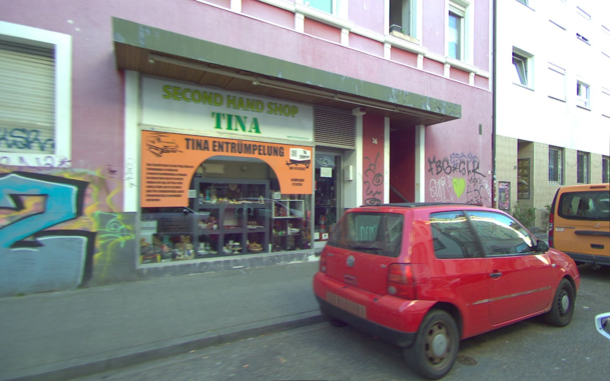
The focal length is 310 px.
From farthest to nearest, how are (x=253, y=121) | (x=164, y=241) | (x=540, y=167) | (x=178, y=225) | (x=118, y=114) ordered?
(x=540, y=167) → (x=178, y=225) → (x=253, y=121) → (x=164, y=241) → (x=118, y=114)

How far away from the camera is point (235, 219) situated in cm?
620

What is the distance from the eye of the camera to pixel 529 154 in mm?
11386

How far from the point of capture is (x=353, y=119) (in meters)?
7.17

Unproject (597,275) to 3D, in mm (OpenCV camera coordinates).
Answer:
(5658, 1542, 6104)

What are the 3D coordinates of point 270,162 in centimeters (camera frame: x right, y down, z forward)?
(-72, -57, 613)

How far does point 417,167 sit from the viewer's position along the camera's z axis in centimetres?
821

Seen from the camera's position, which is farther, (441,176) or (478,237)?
(441,176)

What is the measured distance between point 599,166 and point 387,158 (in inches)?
534

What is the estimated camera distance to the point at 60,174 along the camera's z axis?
4.45m

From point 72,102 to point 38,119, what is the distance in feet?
1.84

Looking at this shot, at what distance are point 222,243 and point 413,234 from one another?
4.56 metres

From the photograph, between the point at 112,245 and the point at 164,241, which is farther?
the point at 164,241

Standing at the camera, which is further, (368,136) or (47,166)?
(368,136)

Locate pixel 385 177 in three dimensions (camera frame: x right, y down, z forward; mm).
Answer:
(1898, -357, 7597)

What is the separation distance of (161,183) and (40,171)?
154 cm

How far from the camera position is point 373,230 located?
10.1ft

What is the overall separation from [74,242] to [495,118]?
37.6ft

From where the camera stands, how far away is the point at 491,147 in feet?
32.4

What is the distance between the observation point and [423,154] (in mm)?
8304

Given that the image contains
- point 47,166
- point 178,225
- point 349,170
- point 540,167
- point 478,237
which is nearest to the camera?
point 478,237

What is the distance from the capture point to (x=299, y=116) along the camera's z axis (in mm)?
6469

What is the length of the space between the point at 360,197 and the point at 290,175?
187 centimetres
